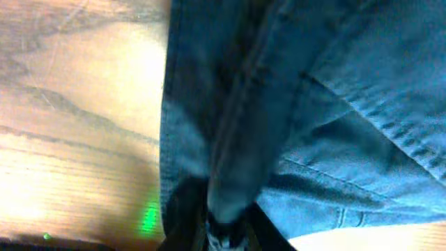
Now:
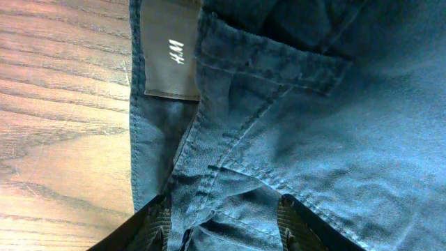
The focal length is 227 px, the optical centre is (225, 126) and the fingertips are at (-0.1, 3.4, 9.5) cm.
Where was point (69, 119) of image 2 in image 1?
out of view
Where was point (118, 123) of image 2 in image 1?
[155, 5]
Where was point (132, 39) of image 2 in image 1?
out of view
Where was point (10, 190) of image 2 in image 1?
[22, 98]
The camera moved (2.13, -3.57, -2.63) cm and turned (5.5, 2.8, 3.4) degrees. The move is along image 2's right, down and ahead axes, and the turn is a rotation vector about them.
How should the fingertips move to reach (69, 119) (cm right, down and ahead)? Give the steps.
Same point in image 1: out of view, so can't triangulate
Depth by eye ≈ 11.3 cm
Right of the camera = (x - centre x) * depth / focal length = (69 - 225) * 11.3 / 227 = -7.8 cm
Down from the camera = (y - centre y) * depth / focal length = (119 - 126) * 11.3 / 227 = -0.3 cm
Offset = (right, down, depth) - fingertips = (-7.8, -0.3, 11.3) - (-0.1, 3.4, 9.5) = (-7.7, -3.7, 1.8) cm
Between the fingers? no
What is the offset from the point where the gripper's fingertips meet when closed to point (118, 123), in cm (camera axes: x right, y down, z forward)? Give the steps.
Same point in image 1: (155, 5)
Lens distortion: small
Without the rotation = (155, 5) rotated by (-5.5, -2.8, -3.4) degrees = (140, 34)
Parallax in y = 34 - 123 = -89 px
Pixels from centre = 34 - 126 = -92 px
Depth = (focal length * move down - pixels from centre * move ahead) / parallax = (227 * (-3.57) - (-92) * (-2.63)) / (-89) = (-810.39 - 241.96) / (-89) = -1052.35 / (-89) = 11.8 cm
Right of the camera = (x - centre x) * depth / focal length = (118 - 225) * 11.8 / 227 = -5.6 cm
Down from the camera = (y - centre y) * depth / focal length = (123 - 126) * 11.8 / 227 = -0.2 cm
Offset = (right, down, depth) - fingertips = (-5.6, -0.2, 11.8) - (-0.1, 3.4, 9.5) = (-5.5, -3.6, 2.3) cm
Between the fingers? no
